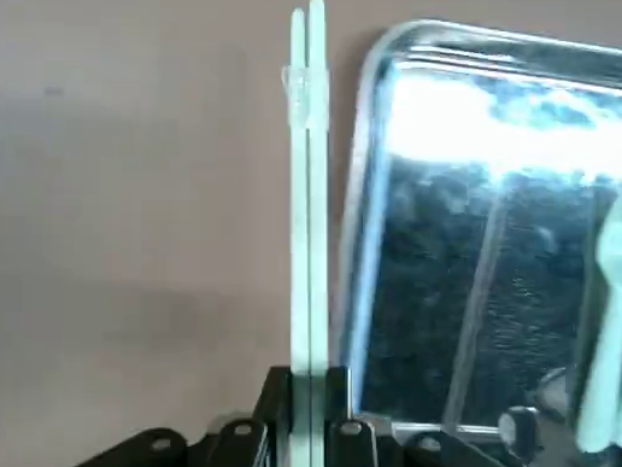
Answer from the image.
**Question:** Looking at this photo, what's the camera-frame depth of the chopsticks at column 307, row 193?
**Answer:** 0.151 m

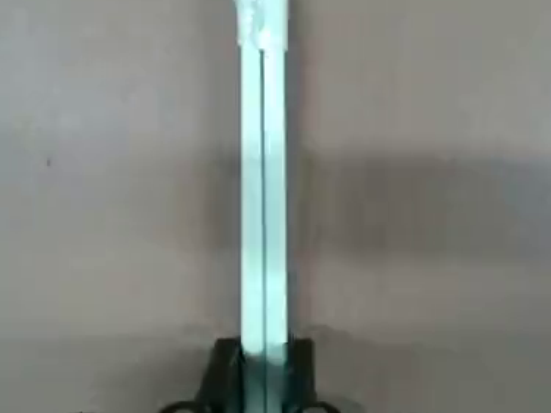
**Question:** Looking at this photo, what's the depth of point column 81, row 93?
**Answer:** 0.168 m

